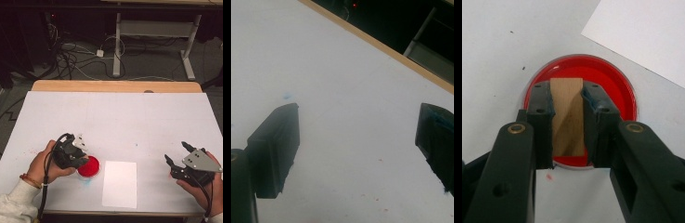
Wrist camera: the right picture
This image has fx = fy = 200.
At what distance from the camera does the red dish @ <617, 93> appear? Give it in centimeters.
~14.1 centimeters
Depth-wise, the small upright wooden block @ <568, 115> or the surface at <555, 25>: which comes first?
the small upright wooden block @ <568, 115>
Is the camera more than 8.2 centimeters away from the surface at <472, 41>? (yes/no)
yes
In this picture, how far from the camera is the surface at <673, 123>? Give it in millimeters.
~153 millimeters
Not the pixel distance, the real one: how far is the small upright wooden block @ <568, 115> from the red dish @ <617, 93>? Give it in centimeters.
~5.3 centimeters
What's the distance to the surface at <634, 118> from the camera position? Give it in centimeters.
~13.8 centimeters
